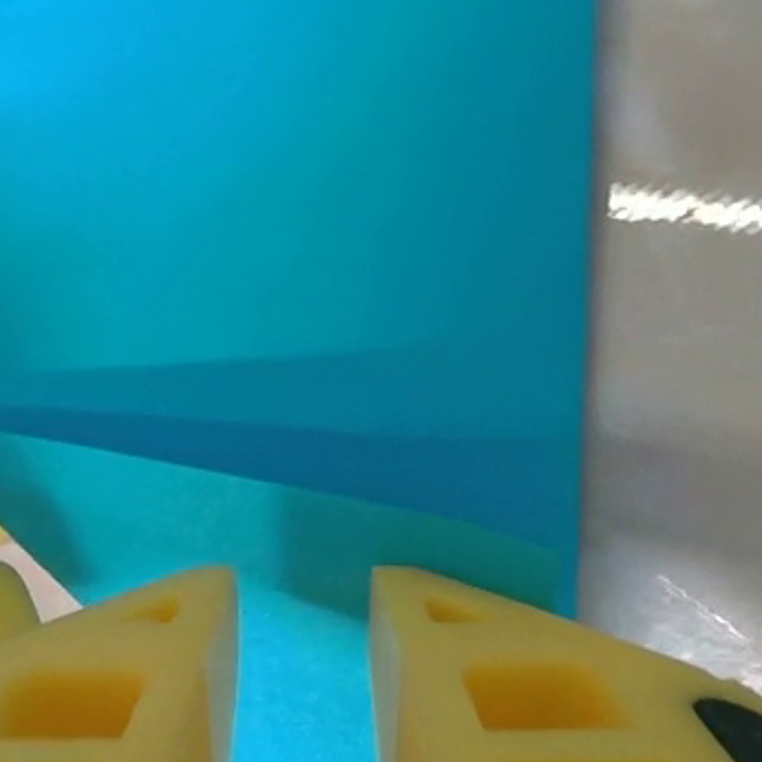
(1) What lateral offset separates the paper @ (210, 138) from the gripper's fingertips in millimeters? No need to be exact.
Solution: left 13
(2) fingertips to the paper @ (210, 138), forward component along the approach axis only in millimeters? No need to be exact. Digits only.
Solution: 51
